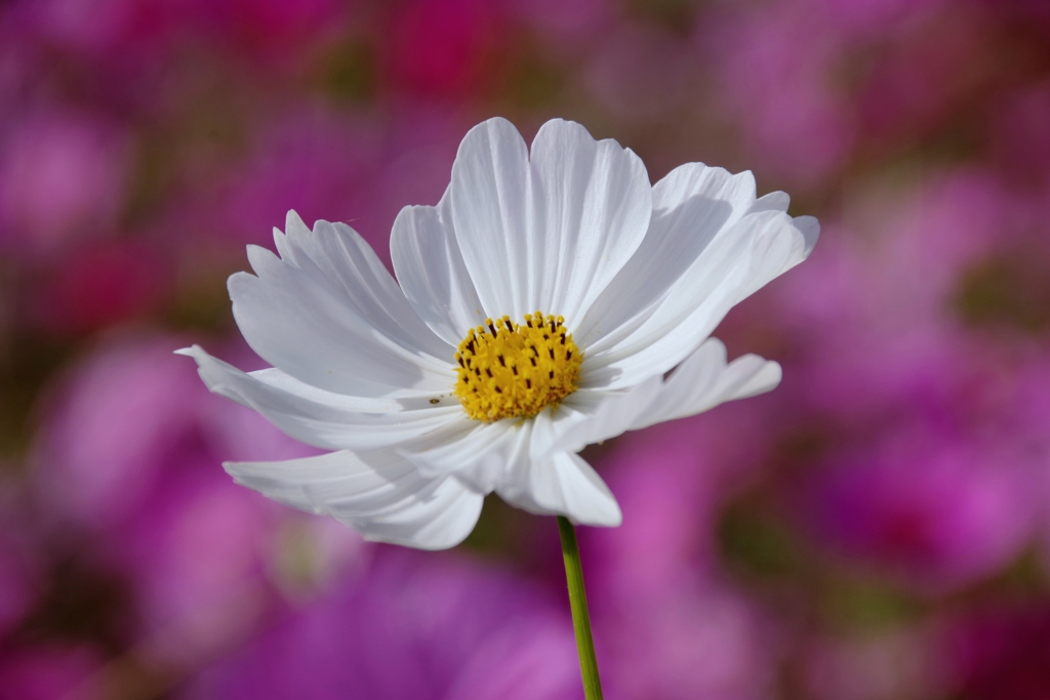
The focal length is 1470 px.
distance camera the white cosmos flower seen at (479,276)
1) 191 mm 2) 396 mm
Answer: 1
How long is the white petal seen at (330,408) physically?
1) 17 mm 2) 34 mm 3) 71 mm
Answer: 2
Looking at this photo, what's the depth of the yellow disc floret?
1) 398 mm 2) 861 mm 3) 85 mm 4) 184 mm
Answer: 4
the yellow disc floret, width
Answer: 16 mm
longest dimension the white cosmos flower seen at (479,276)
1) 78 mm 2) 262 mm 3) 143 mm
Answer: 1
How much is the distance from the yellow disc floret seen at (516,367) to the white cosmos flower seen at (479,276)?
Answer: 15 mm
